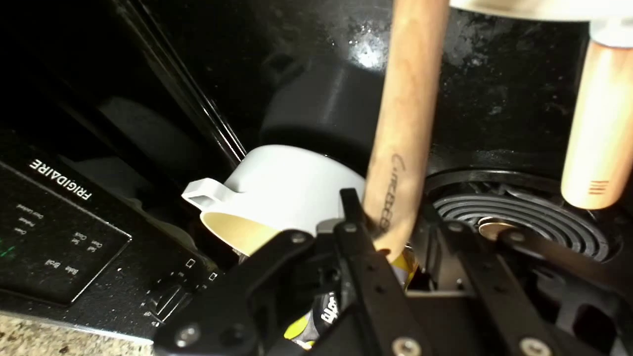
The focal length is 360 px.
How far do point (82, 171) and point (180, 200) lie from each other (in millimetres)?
160

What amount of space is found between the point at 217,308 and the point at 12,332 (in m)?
0.504

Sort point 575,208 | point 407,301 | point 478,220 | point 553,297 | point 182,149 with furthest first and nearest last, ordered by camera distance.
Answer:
point 182,149
point 478,220
point 575,208
point 553,297
point 407,301

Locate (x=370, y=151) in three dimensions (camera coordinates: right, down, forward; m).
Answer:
(0.058, -0.031, 0.408)

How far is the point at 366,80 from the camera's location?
12.32 inches

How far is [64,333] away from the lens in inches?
19.59

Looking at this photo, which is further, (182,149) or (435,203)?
(182,149)

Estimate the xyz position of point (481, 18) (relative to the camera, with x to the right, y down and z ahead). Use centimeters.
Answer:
(10.1, -9.9, 22.5)

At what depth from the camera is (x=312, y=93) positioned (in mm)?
358

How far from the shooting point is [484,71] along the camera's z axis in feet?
0.847

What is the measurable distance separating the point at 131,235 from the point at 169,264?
0.301 ft

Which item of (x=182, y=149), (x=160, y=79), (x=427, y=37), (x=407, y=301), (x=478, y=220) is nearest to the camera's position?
(x=407, y=301)

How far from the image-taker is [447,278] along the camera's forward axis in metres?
0.117

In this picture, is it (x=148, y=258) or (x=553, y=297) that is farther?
(x=148, y=258)

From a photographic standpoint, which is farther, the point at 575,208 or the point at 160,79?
the point at 160,79

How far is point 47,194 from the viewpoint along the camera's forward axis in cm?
31.7

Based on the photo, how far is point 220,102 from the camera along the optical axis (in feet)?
1.459

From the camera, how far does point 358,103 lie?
0.345 m

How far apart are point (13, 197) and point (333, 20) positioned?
0.962ft

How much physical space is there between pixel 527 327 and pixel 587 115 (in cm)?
16.2

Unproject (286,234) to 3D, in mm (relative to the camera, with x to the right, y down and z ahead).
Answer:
(-11, 19, 121)

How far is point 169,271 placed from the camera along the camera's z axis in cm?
49.3

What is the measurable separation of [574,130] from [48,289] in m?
0.460
